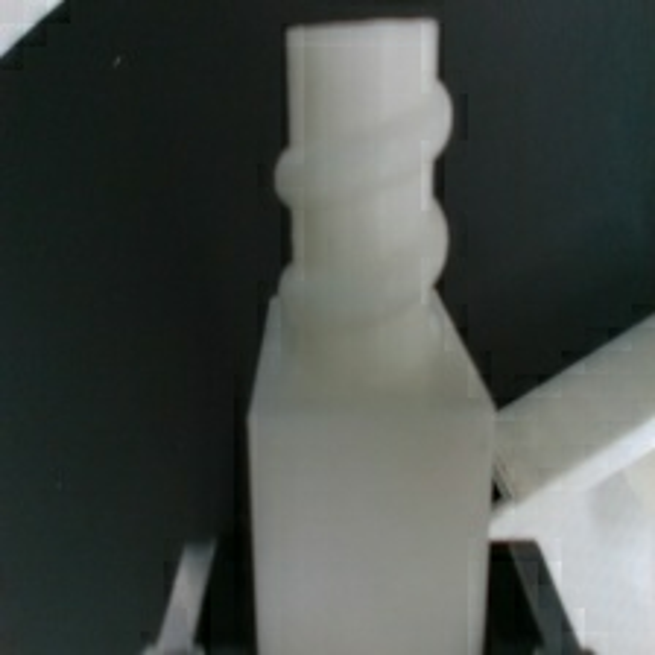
Looking through the camera, the surface at <141, 402> is about 16.3 cm away.
The surface at <466, 106> has a depth from the camera of 15.6 cm.
From the surface at <71, 630> to the surface at <141, 402> it is 6.2 cm.
